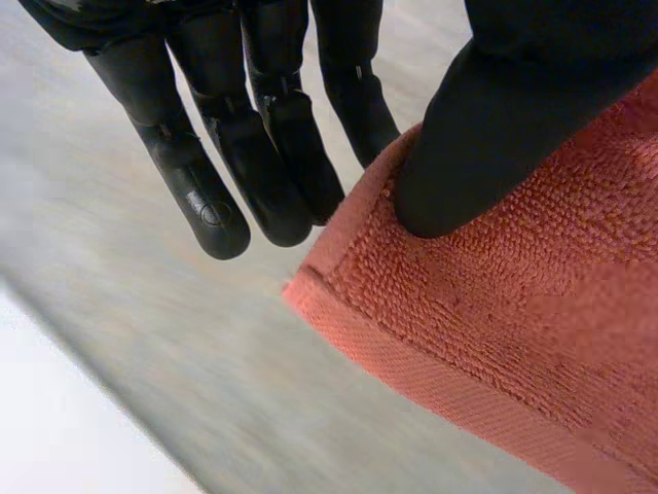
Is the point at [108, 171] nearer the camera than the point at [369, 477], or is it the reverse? The point at [369, 477].
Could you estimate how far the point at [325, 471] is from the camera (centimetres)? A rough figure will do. 52 cm.
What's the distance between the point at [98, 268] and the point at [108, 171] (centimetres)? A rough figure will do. 15 cm.
